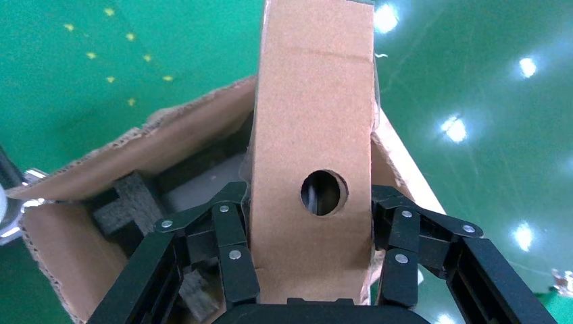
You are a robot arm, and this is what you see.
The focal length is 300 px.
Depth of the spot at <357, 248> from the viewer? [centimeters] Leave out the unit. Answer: 12.2
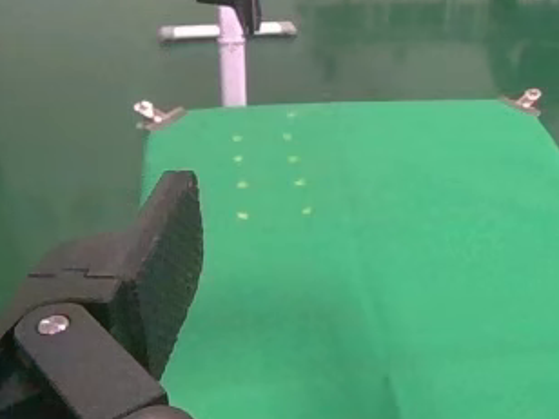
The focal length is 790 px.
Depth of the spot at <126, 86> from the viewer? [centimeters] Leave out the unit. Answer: 241.8
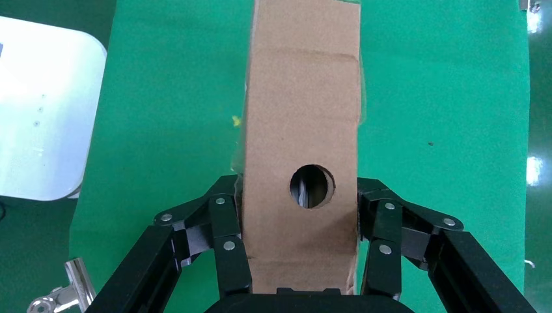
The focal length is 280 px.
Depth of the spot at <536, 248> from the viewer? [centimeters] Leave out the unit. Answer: 36.6
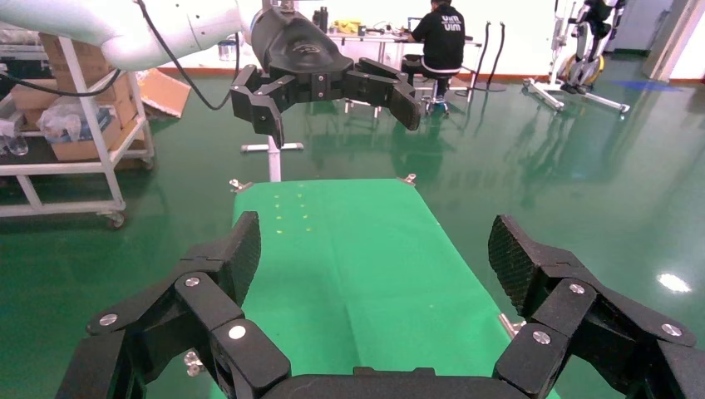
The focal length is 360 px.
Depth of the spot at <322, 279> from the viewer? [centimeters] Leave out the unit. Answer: 85.5
